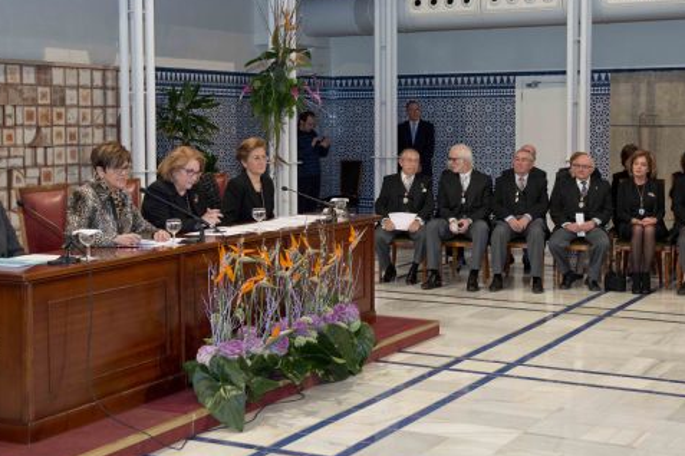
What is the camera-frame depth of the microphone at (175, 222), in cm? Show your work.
Opposite edges: (142, 189), (210, 228)
True size parallel to the image plane ≈ 38.3 cm
Size in the image = √((210 − 142)² + (228 − 189)²) = 78 px
Focal length ≈ 1090 px
Depth = focal length × true size ÷ size in the image = 1090 × 38.3 ÷ 78 = 535.2 cm
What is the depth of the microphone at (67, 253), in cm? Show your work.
Opposite edges: (19, 201), (68, 264)
True size parallel to the image plane ≈ 33.8 cm
Size in the image = √((68 − 19)² + (264 − 201)²) = 80 px
Depth = focal length × true size ÷ size in the image = 1090 × 33.8 ÷ 80 = 460.5 cm
